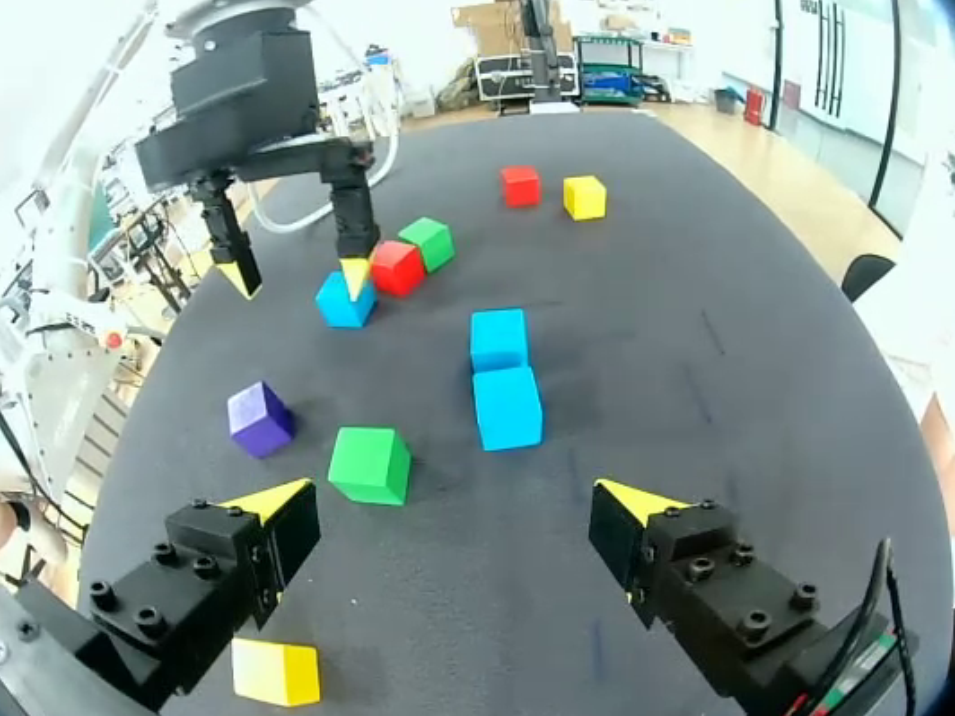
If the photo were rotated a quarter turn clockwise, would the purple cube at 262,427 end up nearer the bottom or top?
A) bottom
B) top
B

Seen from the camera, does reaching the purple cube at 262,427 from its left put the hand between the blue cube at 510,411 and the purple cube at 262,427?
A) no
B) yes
A

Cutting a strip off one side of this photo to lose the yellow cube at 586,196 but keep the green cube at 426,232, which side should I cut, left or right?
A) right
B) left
A

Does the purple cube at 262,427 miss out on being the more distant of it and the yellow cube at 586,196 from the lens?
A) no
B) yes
B

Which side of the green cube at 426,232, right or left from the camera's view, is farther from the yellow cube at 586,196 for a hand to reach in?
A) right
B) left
B

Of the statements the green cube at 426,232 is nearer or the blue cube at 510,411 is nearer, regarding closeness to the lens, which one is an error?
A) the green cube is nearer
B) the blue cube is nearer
A

